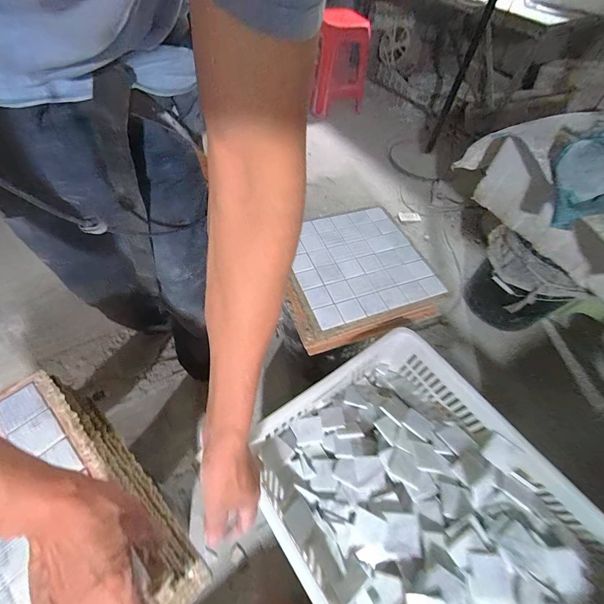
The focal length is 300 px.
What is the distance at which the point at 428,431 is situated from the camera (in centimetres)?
55.4

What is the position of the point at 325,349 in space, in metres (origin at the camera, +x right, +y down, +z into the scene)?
(0.050, 0.101, 0.642)

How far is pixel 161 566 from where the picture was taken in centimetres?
32.7

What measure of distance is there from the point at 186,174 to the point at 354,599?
0.627 metres

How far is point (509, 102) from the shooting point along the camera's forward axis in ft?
5.009

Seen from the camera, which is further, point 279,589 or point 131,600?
point 279,589

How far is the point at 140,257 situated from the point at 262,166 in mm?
349

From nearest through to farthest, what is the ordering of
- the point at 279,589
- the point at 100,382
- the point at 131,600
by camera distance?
1. the point at 131,600
2. the point at 279,589
3. the point at 100,382

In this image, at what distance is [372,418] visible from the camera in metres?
0.585

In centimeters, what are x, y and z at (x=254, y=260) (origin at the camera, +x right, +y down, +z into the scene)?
(-3.7, -3.2, 23.3)

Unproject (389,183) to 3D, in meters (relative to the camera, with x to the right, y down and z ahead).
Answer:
(0.472, -0.637, 1.611)

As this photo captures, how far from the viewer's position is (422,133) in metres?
1.745

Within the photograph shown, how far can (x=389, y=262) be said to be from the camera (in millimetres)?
686

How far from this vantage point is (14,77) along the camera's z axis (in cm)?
28.2

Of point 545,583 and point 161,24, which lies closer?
point 161,24

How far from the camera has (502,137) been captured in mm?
888

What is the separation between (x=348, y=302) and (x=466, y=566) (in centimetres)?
43.1

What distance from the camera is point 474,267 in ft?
3.777

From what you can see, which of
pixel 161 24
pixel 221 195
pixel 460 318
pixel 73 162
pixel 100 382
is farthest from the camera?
pixel 460 318

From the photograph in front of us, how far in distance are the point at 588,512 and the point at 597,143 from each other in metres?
0.760

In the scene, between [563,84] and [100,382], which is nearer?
[100,382]

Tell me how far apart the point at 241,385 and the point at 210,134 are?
200mm

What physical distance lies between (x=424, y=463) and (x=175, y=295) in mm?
511
